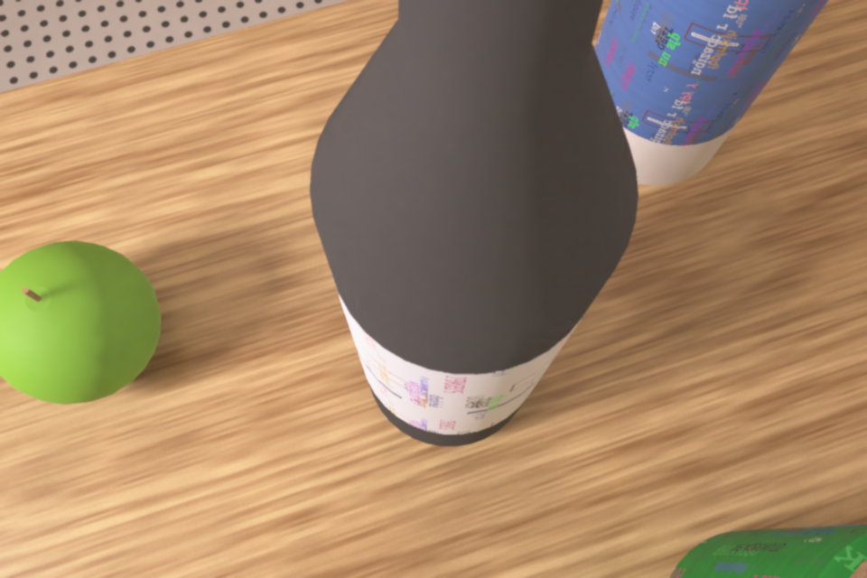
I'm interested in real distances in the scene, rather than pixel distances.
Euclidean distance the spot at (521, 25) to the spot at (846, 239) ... 13.2 inches
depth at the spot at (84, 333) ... 11.5 inches
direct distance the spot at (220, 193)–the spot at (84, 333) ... 4.3 inches
